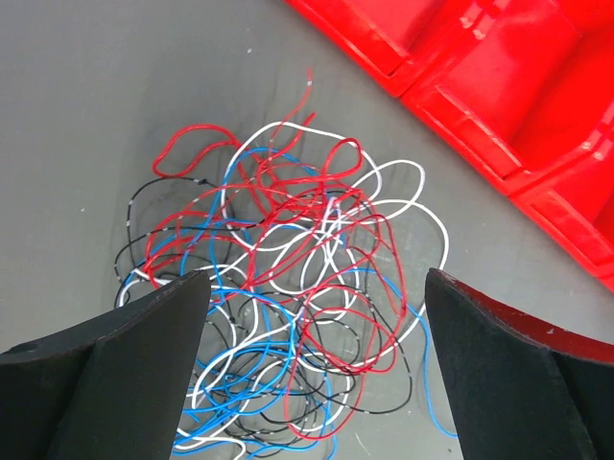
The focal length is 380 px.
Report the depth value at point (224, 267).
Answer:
286 mm.
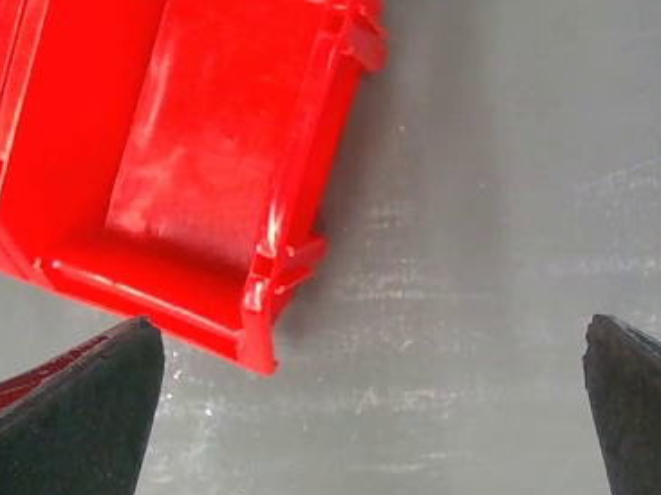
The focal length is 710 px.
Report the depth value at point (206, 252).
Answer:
343 mm.
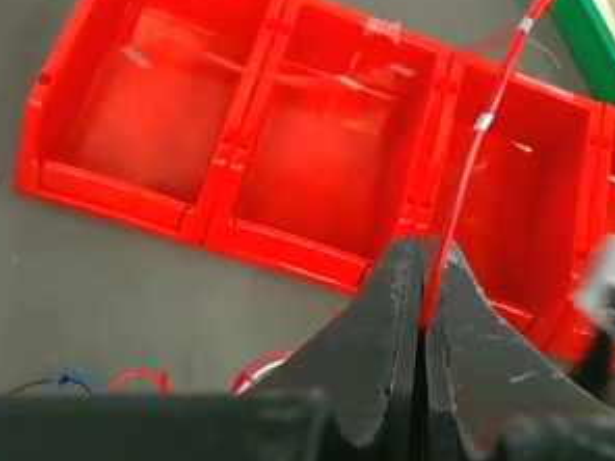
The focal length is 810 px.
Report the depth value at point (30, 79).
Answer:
582 mm.
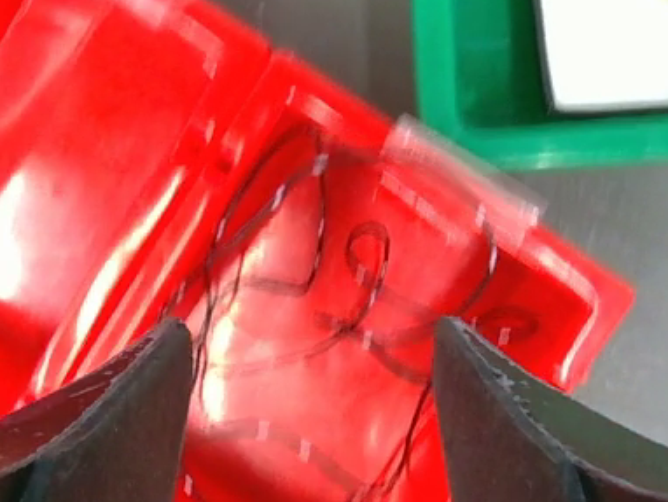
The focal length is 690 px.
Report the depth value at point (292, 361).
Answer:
272 mm.
